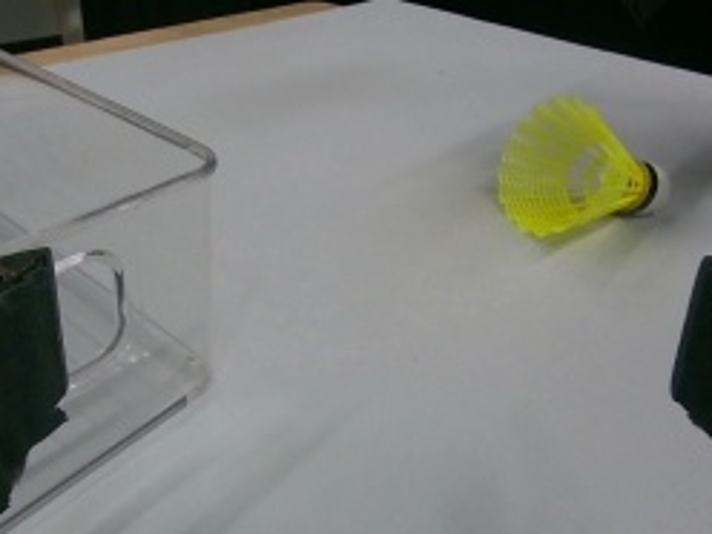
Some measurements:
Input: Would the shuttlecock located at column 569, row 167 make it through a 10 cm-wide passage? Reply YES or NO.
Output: YES
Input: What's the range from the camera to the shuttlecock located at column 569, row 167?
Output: Roughly 0.29 m.
